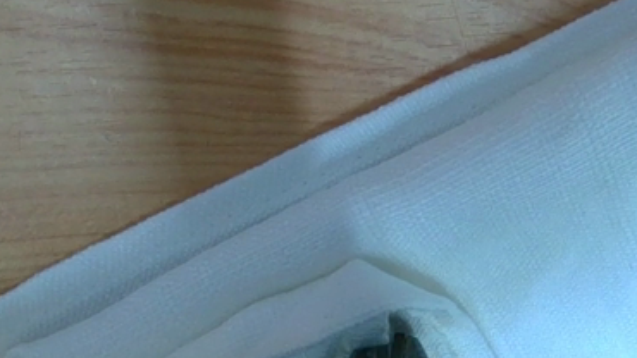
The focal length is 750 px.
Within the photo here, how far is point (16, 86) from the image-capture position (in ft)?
0.39

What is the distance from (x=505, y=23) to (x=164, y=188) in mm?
63

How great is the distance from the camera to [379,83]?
0.407ft

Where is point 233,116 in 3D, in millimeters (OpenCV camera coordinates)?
(-13, -10, 124)

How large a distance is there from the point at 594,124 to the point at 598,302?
0.131 feet

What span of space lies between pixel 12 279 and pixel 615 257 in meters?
0.11

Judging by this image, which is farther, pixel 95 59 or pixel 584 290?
pixel 584 290

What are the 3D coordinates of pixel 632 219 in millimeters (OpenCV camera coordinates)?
(59, 7, 133)

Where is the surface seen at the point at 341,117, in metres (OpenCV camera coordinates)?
(0.004, -0.010, 0.127)

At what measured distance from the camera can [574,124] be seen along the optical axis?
0.405 feet

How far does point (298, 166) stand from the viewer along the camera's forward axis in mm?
129

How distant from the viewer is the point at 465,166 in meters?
0.13

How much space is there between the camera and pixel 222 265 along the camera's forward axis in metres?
0.13

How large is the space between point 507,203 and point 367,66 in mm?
35

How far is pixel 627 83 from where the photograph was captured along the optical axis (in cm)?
12.0

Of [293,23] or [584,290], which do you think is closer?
[293,23]

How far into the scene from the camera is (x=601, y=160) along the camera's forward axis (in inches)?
4.99

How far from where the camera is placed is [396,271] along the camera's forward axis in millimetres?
134

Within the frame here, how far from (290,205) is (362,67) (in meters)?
0.03

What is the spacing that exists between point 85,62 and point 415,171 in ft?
0.18
